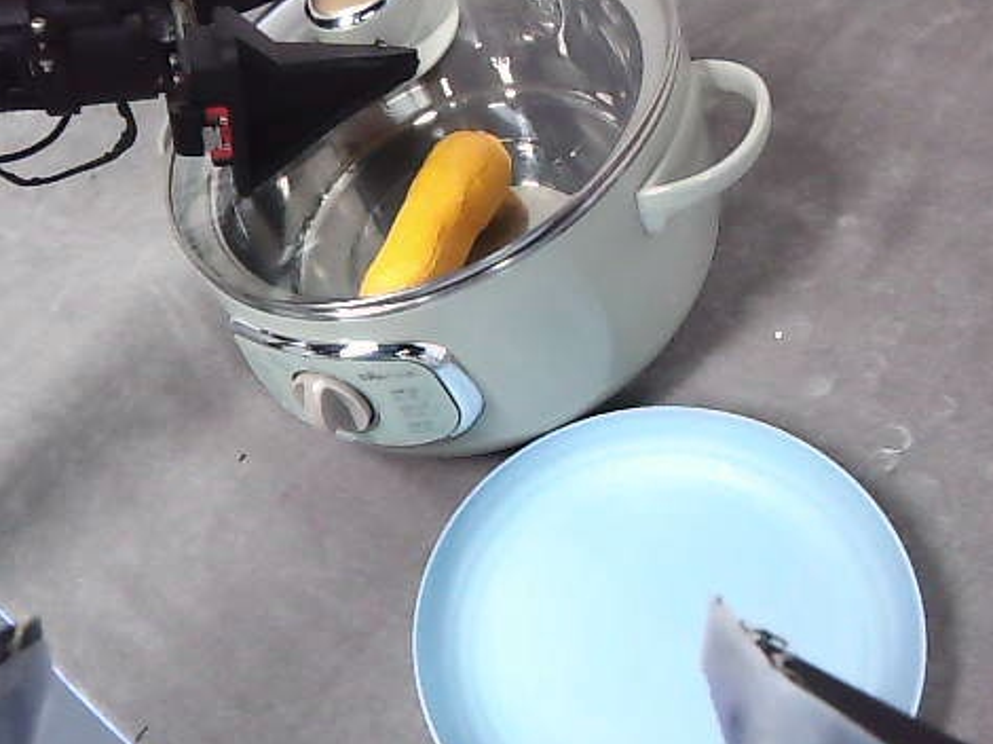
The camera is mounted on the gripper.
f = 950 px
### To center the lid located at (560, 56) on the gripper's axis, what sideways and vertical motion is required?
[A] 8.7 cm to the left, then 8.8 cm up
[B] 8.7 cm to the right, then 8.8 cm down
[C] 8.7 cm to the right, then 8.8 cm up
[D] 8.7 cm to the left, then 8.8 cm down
C

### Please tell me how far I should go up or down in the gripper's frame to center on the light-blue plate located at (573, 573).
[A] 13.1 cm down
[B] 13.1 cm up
A

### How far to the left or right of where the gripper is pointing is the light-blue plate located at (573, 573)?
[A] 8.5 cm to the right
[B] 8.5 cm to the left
A

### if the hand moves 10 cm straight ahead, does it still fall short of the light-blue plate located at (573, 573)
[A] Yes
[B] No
A

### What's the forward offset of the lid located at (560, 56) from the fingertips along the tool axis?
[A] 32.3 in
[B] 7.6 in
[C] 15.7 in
C

